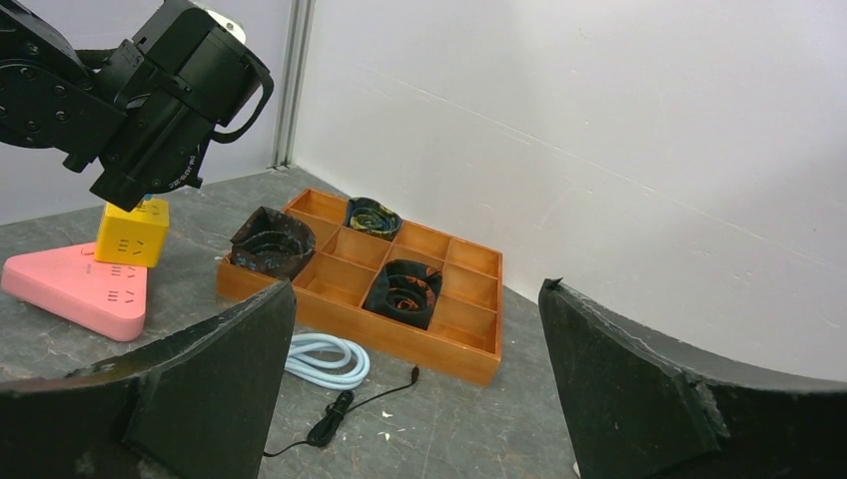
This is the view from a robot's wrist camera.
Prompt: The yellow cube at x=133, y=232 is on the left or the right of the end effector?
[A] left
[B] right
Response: A

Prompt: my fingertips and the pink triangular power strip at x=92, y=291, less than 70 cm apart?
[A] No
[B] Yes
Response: B

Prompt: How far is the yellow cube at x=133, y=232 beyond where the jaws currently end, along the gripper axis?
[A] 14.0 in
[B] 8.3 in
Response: B

